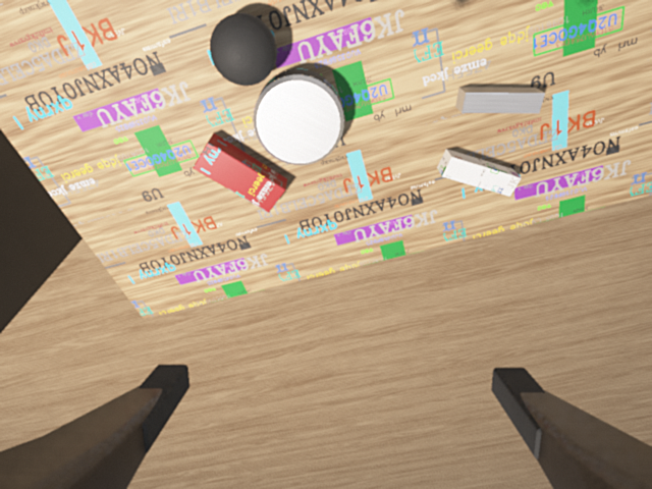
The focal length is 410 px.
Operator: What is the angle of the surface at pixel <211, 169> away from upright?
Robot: around 90 degrees
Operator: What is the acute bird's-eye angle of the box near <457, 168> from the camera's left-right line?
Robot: around 17 degrees
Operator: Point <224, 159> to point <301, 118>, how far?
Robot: around 0.088m
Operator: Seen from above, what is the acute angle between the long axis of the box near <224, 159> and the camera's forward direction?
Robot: around 53 degrees
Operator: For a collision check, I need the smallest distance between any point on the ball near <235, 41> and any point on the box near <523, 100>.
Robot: around 0.175m
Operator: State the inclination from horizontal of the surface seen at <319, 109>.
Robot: around 0 degrees
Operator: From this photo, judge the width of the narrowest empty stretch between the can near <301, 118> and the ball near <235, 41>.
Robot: around 0.006m
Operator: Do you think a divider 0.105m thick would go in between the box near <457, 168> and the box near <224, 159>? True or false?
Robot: true
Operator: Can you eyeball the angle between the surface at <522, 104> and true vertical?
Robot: around 90 degrees
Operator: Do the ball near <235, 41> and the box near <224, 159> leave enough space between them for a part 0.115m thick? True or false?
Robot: false
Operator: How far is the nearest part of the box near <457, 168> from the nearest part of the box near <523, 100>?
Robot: around 0.044m
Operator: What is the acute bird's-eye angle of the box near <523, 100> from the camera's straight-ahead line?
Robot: around 88 degrees
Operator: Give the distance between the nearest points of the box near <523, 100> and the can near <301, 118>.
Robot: around 0.112m
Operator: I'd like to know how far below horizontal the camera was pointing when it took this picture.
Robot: around 56 degrees
